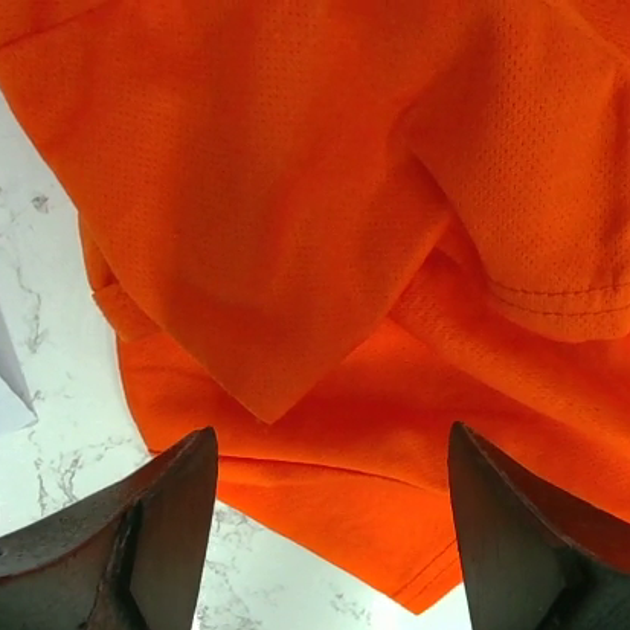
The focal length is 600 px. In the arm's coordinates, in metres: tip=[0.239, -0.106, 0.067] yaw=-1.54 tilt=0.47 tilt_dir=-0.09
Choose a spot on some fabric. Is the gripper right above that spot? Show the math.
Fabric: pixel (377, 221)
Spot straight below the gripper: (322, 365)
Offset right in the picture ≈ 0.015 m
Offset up in the picture ≈ 0.050 m
Picture right, in the arm's axes = (cos(yaw), sin(yaw)) = (cos(-1.54), sin(-1.54)) = (0.031, -1.000)
Picture up, in the arm's axes = (-sin(yaw), cos(yaw)) = (1.000, 0.031)
Move = offset right × picture right + offset up × picture up = 0.015 × (0.031, -1.000) + 0.050 × (1.000, 0.031) = (0.050, -0.013) m
New position = tip + move = (0.239, -0.106) + (0.050, -0.013) = (0.289, -0.119) m
Length of the move = √(0.050² + (-0.013)²) = 0.052 m
Lined up (within 0.02 m)? 0.052 ≥ 0.02, so no
